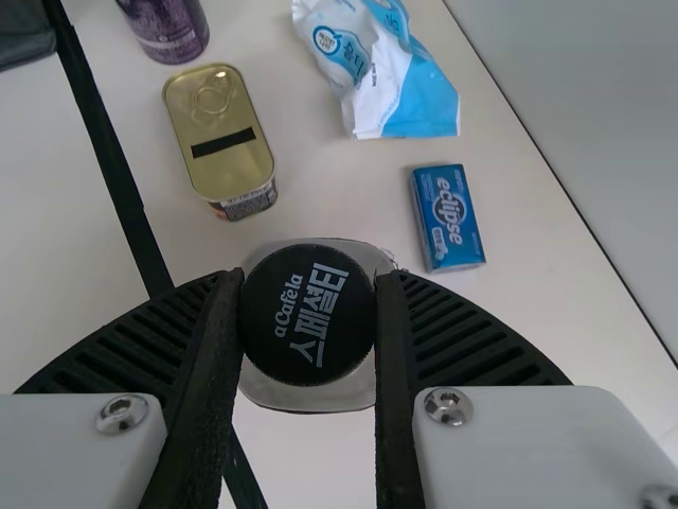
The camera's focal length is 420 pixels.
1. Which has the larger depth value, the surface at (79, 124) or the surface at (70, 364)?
My answer is the surface at (79, 124).
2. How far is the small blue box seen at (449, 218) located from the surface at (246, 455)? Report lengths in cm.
About 21.2 cm apart.
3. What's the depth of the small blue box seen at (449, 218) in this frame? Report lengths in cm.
The small blue box seen at (449, 218) sits about 29.9 cm away.
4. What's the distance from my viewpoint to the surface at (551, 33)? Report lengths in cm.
28.3 cm.
